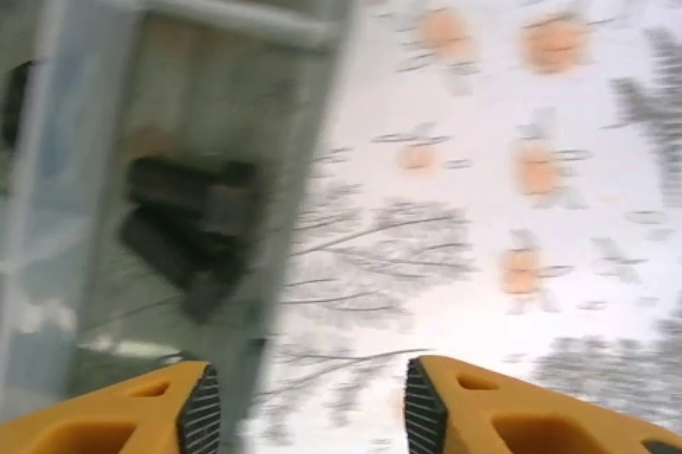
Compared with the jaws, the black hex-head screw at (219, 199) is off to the left.
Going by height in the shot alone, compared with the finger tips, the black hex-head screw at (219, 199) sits higher.
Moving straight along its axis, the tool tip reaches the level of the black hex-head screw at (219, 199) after 7.4 centimetres.
